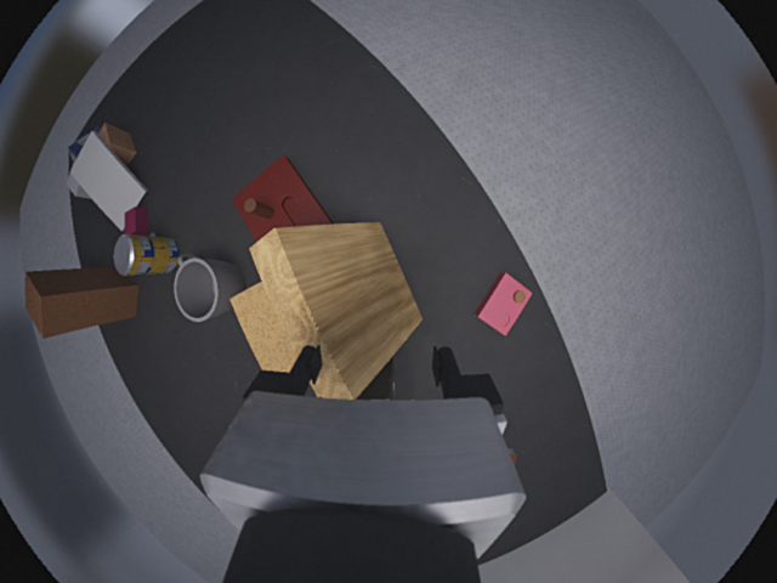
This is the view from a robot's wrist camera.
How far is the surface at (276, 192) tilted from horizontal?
Approximately 0 deg
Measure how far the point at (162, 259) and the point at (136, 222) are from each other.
Approximately 13.6 cm
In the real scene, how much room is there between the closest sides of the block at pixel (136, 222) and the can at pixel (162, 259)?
Approximately 5.8 cm
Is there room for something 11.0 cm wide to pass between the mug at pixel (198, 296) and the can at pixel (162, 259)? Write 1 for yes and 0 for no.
0
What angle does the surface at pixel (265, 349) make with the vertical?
Approximately 90 deg
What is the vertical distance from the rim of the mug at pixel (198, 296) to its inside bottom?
Approximately 8.6 cm
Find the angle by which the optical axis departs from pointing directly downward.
Approximately 5 deg
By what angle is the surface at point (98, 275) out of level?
Approximately 90 deg
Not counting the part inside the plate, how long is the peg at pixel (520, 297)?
Approximately 0.8 cm
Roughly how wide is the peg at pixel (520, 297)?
Approximately 1.8 cm
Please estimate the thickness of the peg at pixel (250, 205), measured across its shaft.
Approximately 1.8 cm
